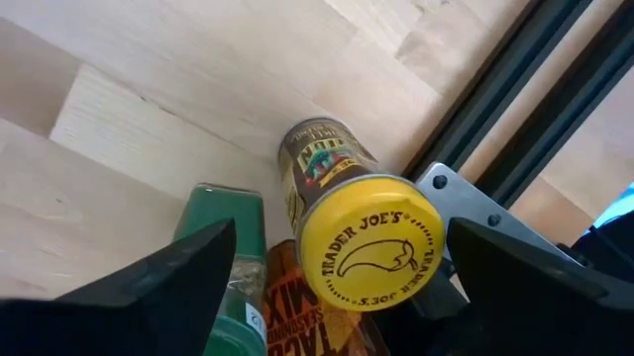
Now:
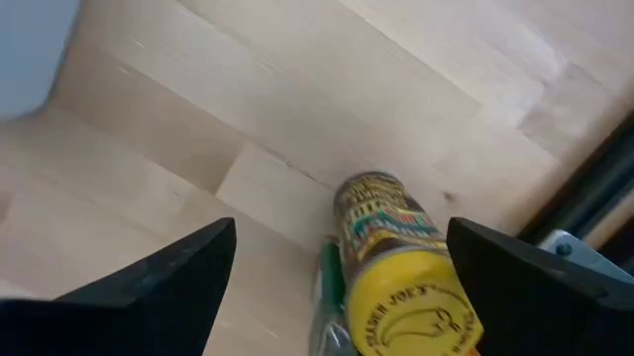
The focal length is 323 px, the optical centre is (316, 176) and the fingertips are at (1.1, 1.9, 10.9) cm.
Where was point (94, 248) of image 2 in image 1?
out of view
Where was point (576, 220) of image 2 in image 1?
[451, 150]
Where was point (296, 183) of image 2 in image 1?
[157, 121]
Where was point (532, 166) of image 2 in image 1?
[414, 100]
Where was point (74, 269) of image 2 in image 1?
out of view
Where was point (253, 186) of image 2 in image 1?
[99, 125]
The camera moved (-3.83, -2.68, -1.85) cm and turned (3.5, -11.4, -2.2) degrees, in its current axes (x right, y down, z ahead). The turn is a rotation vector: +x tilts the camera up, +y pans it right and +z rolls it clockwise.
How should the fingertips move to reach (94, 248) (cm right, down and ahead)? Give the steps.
Match in image 1: out of view, so can't triangulate
Estimated depth ≈ 23.2 cm
Right of the camera ≈ -16.1 cm
Down from the camera ≈ 5.3 cm
Offset = (right, down, depth) - fingertips = (-16.1, 5.3, 23.2) - (1.1, 1.9, 10.9) = (-17.2, 3.4, 12.3) cm
Between the fingers? no
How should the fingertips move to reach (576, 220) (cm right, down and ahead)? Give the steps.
Match in image 1: (451, 150)
Lens distortion: small
Without the rotation = (451, 150) rotated by (-3.5, 11.4, 2.2) degrees = (535, 175)
Parallax in y = 175 - 220 = -45 px
Pixels from centre = 175 - 176 = -1 px
Depth = (focal length × move down - pixels from centre × move ahead) / parallax = (323 × (-2.68) - (-1) × (-1.85)) / (-45) = (-865.64 - 1.85) / (-45) = -867.49 / (-45) = 19.3 cm
Right of the camera ≈ 15.8 cm
Down from the camera ≈ 2.7 cm
Offset = (right, down, depth) - fingertips = (15.8, 2.7, 19.3) - (1.1, 1.9, 10.9) = (14.7, 0.8, 8.4) cm
Between the fingers? no
